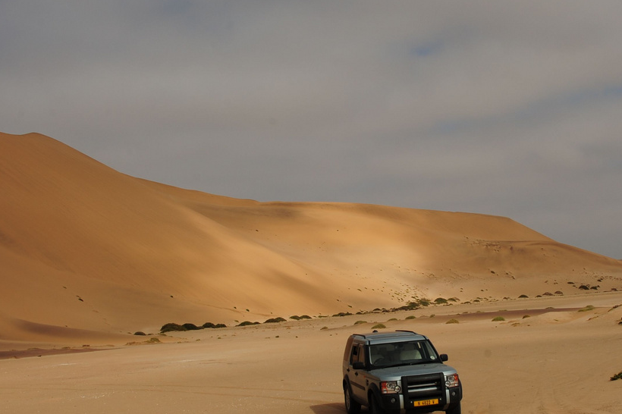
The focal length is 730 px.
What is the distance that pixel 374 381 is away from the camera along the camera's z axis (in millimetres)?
14081

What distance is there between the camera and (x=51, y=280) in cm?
5362

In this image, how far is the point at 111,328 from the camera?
163ft

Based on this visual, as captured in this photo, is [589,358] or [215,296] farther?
[215,296]

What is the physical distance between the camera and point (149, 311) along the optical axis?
2145 inches

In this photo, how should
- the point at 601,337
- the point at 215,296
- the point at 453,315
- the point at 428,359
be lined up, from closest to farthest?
the point at 428,359
the point at 601,337
the point at 453,315
the point at 215,296

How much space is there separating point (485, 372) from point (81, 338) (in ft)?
89.8

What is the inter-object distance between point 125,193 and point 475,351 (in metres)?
60.9

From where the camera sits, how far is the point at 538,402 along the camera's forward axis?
1509 cm

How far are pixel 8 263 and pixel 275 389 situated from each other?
3794 centimetres

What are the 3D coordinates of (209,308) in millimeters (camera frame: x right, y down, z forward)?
(-7757, 8066, 58735)

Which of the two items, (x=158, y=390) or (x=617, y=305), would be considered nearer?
(x=158, y=390)

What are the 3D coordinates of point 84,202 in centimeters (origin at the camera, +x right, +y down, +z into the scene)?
(-2088, -27, 7218)

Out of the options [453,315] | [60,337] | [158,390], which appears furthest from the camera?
[453,315]

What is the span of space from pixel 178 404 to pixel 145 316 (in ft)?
117

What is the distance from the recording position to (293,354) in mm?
29089

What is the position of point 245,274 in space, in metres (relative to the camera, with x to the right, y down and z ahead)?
(-6.32, 6.76, 74.14)

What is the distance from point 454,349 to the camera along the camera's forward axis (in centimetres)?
2750

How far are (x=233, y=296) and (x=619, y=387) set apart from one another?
52736mm

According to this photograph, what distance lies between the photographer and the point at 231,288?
2678 inches

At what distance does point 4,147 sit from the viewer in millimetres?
74638

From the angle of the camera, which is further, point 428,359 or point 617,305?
point 617,305

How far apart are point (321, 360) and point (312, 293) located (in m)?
50.8
